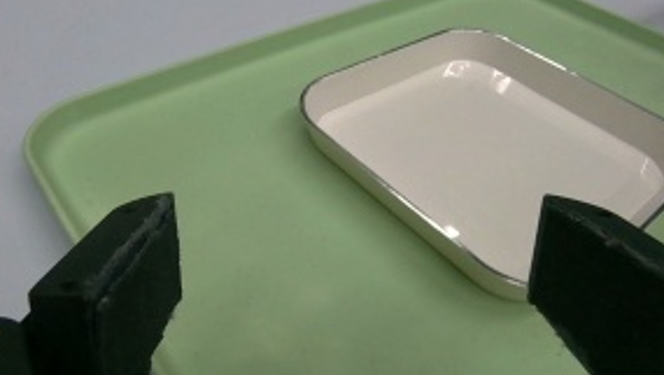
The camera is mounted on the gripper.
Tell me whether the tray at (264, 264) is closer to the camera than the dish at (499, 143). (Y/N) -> Y
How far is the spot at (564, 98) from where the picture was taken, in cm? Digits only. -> 29.4
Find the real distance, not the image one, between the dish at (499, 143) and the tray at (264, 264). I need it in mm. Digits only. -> 142
